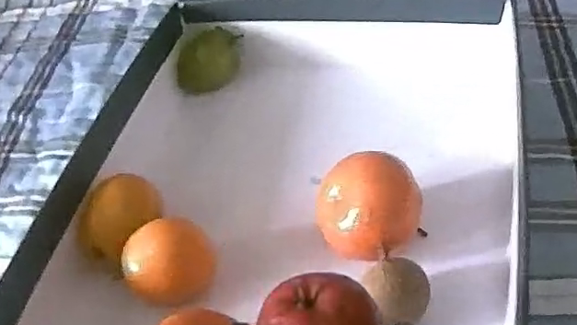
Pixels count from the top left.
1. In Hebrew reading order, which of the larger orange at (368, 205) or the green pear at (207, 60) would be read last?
The green pear.
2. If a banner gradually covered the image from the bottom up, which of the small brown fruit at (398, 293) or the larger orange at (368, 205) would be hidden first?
The small brown fruit.
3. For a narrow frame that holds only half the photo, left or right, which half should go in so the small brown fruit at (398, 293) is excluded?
Left.
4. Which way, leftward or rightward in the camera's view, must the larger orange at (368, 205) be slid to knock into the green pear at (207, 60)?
Leftward.
